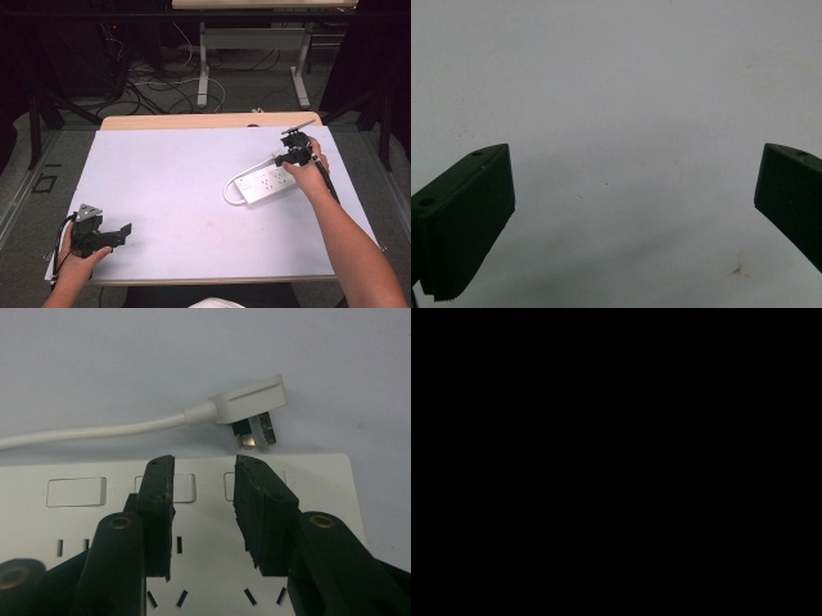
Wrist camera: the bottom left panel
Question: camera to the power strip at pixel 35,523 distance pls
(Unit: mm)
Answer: That's 126 mm.

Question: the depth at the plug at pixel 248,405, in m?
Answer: 0.137 m, roughly.

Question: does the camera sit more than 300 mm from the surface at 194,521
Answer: no

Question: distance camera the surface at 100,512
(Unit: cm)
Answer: Roughly 12.9 cm.

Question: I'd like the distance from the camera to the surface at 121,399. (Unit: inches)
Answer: The depth is 6.7 in.

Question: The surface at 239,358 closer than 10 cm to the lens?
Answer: no

